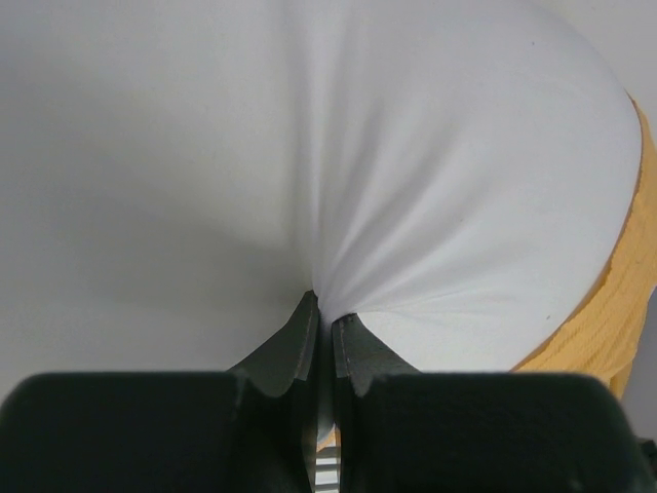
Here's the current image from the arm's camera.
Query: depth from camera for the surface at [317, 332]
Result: It's roughly 10.7cm from the lens.
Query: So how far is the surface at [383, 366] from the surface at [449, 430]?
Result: Close to 5.0cm.
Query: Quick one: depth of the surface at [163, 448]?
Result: Roughly 3.0cm from the viewpoint.
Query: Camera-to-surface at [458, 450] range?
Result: 2.9cm or so.
